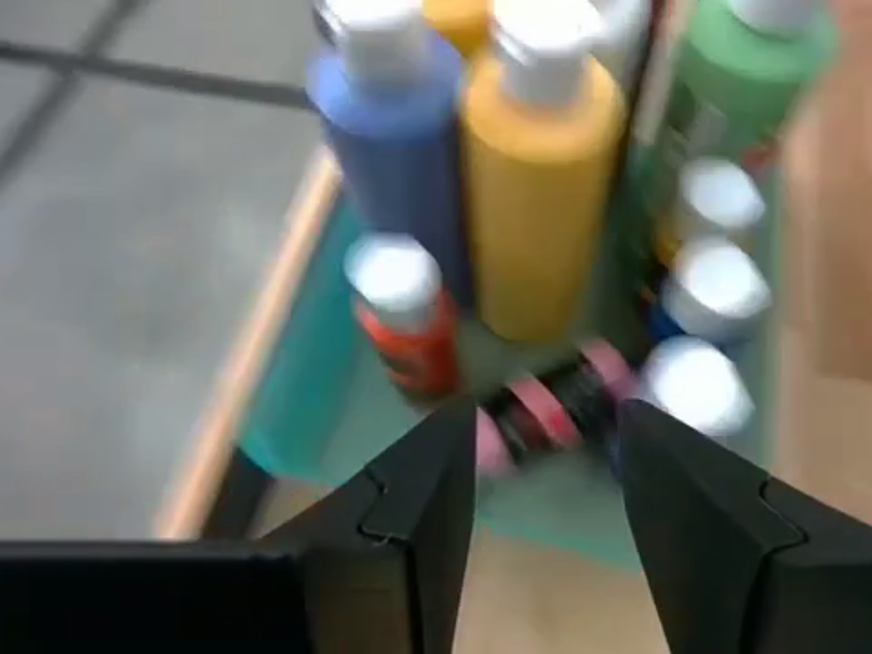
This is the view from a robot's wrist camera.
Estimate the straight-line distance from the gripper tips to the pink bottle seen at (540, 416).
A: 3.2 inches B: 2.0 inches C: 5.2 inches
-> C: 5.2 inches
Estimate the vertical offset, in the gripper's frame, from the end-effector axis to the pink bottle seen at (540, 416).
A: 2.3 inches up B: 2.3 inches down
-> B: 2.3 inches down
